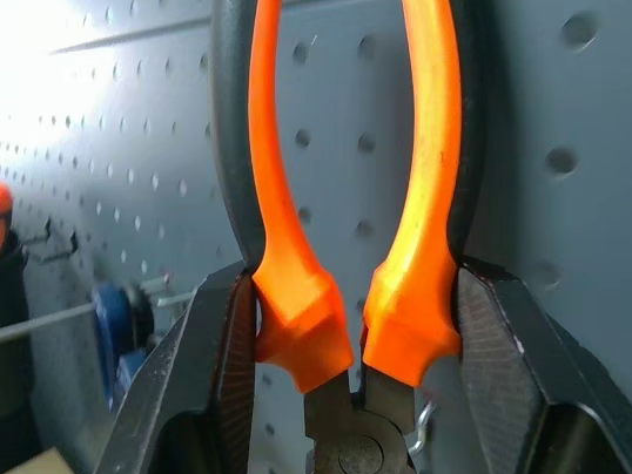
Operator: Nearer to camera: the orange-and-black pliers at (x=271, y=188), or the point at (x=100, y=106)? Answer in a sentence.
Robot: The nearer one is the orange-and-black pliers at (x=271, y=188).
Operator: Nearer to camera: the point at (x=515, y=438), or the point at (x=167, y=305)? Answer in a sentence.
Robot: The nearer one is the point at (x=515, y=438).
Operator: Nearer to camera: the point at (x=243, y=204), or the point at (x=367, y=224)? Answer in a sentence.
Robot: The nearer one is the point at (x=243, y=204).
Operator: Let me know the depth of the point at (x=551, y=303). Answer in mm. Tell me briefly.
Robot: 96 mm from the camera.
